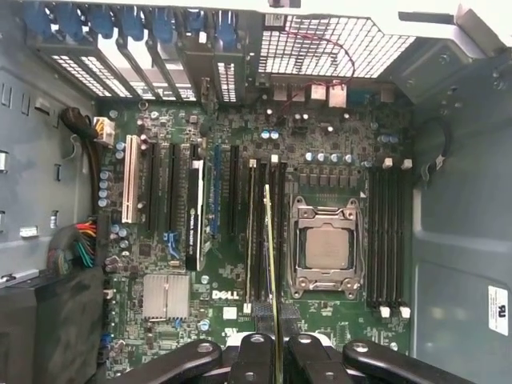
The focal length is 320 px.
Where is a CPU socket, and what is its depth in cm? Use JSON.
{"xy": [324, 236], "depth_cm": 31.9}
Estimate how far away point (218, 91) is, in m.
0.288
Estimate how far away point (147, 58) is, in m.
0.236
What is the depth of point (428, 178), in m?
0.308
